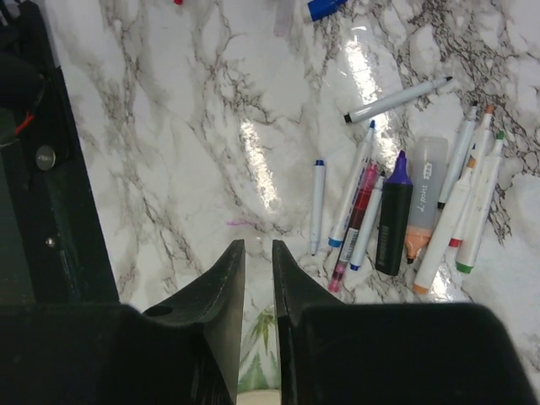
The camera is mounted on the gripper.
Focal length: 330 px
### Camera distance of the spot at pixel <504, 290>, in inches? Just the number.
10.1

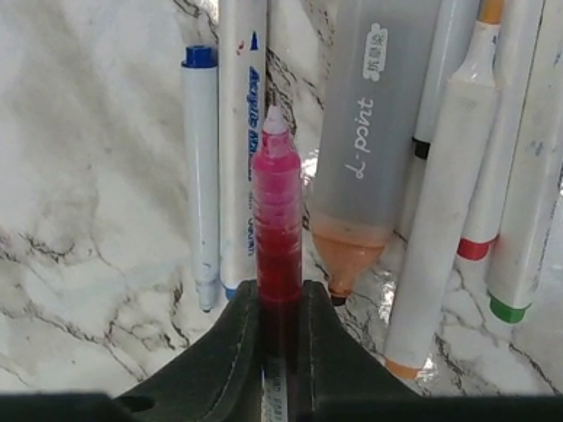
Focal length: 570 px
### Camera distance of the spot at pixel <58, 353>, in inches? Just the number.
8.8

